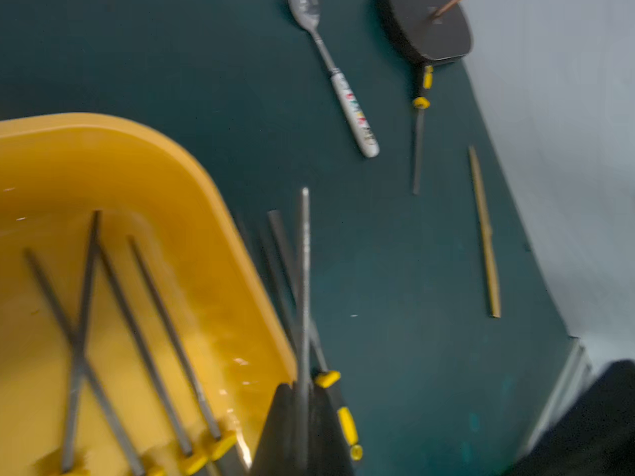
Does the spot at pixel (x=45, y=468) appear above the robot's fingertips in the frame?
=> no
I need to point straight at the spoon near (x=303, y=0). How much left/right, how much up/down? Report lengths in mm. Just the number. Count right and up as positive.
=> [-1, 116]
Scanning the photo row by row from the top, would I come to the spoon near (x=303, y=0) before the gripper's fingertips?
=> yes
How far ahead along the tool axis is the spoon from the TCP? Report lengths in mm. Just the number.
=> 306
